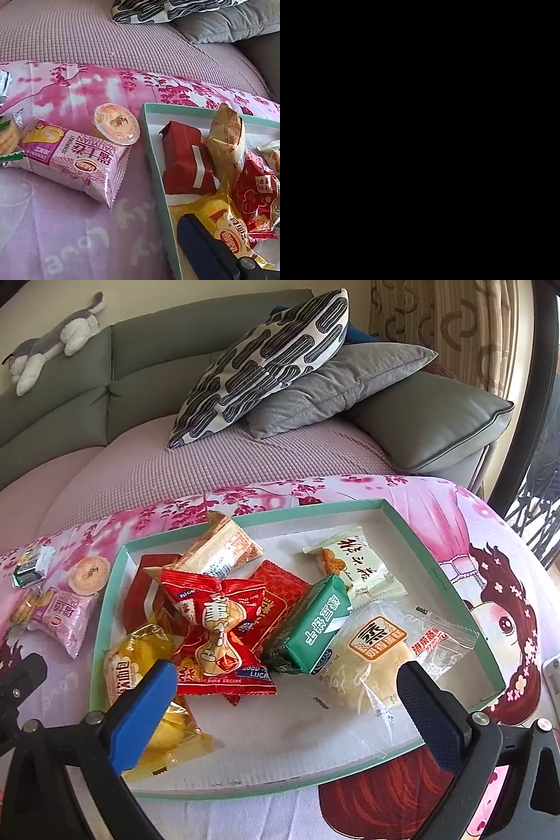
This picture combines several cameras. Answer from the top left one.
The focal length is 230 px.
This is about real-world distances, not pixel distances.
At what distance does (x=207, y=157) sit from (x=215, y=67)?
0.299 meters

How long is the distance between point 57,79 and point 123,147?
14.7 centimetres

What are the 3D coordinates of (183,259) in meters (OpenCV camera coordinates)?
(0.043, 0.099, 0.171)

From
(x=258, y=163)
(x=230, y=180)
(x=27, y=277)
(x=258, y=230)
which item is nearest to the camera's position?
(x=27, y=277)

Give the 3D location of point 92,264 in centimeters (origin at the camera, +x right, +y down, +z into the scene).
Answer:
(-3.2, 9.5, 15.0)

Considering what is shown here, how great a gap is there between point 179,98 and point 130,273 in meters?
0.238

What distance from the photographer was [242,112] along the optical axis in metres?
0.353

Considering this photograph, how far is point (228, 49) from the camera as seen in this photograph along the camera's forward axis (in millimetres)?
523

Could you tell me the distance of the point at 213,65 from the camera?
0.450 meters

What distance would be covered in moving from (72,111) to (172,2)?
344 millimetres

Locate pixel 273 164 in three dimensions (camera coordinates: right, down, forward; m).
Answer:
(0.194, 0.030, 0.281)

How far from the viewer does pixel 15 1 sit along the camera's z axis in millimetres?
537

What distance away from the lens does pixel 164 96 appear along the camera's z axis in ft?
1.027

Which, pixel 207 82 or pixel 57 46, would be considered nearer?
pixel 57 46

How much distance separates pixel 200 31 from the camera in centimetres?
46.1

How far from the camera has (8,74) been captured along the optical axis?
23.8 cm

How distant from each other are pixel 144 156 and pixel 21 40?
1.001 feet

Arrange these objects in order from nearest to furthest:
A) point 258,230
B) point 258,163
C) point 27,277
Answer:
1. point 27,277
2. point 258,230
3. point 258,163

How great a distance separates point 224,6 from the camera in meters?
0.456

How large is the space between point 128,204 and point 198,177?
2.83 inches

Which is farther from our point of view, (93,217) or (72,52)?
(72,52)

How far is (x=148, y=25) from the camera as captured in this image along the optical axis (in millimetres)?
461

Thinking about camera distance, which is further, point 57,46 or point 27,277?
point 57,46
